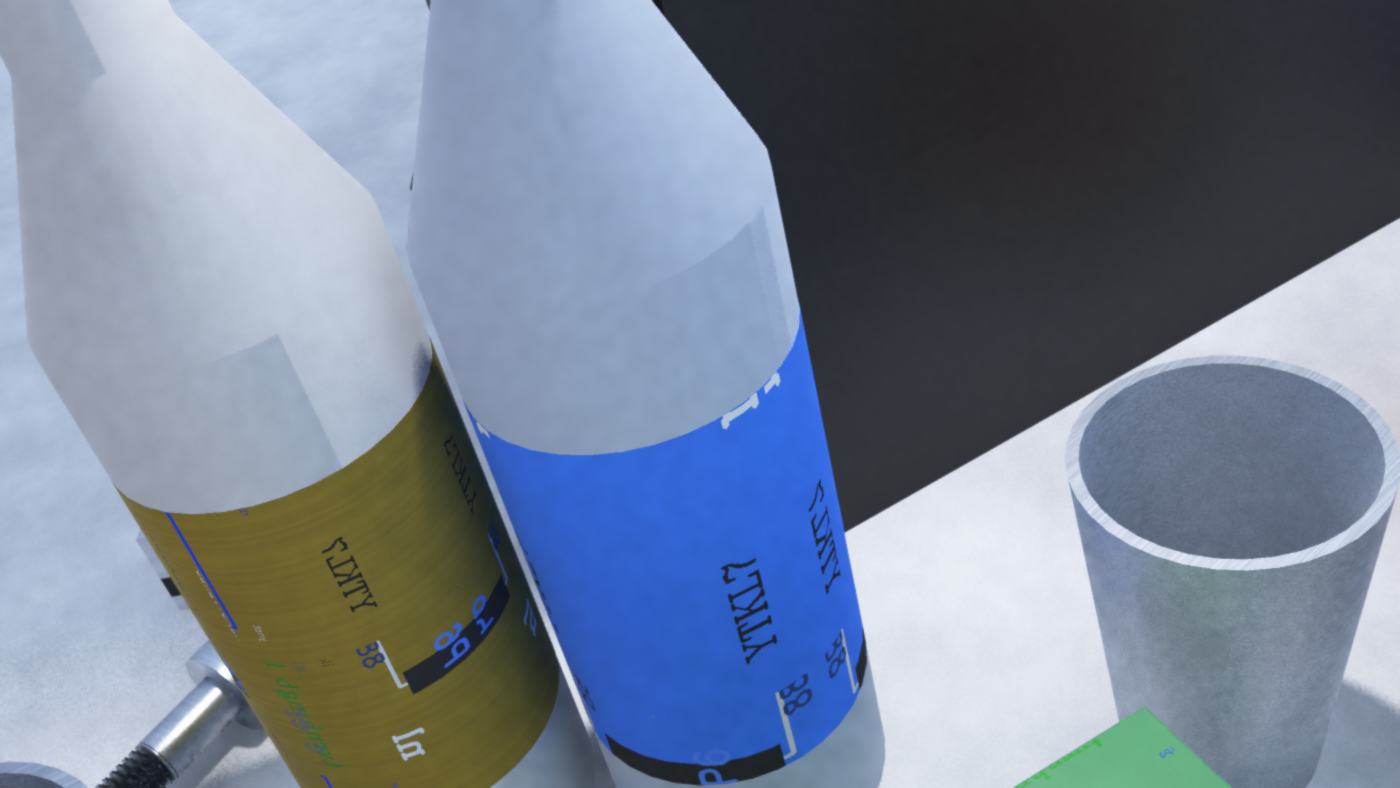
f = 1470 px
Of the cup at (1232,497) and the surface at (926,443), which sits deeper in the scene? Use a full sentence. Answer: Comparing how far the cup at (1232,497) and the surface at (926,443) are from the camera, the farther is the surface at (926,443).
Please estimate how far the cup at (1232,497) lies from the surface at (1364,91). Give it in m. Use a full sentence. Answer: The cup at (1232,497) and the surface at (1364,91) are 0.20 m apart.
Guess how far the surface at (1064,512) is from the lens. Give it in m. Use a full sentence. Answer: The picture puts the surface at (1064,512) at a depth of 0.46 m.
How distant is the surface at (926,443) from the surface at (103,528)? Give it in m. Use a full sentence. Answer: The vector from the surface at (103,528) to the surface at (926,443) has a length of 0.31 m.
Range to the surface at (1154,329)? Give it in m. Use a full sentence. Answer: The camera sees the surface at (1154,329) at a depth of 0.50 m.
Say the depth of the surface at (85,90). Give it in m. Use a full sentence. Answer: Measured from the camera, the surface at (85,90) is 0.27 m away.
